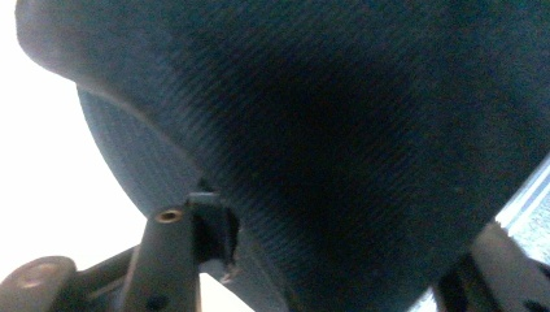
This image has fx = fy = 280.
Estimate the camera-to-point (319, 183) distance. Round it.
approximately 3 inches
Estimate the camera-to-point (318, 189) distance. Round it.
approximately 3 inches
